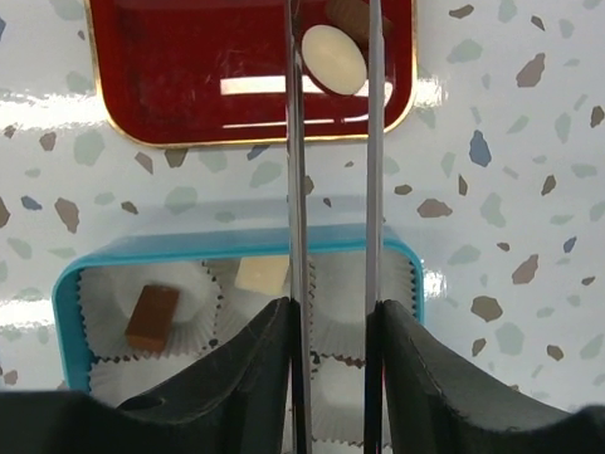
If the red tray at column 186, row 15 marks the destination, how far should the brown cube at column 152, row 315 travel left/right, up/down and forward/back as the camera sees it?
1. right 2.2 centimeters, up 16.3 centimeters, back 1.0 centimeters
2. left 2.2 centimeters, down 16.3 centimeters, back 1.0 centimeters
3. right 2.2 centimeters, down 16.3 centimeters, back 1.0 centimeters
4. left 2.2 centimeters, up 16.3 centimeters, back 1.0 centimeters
1.

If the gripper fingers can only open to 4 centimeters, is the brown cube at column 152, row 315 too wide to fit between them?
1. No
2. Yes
1.

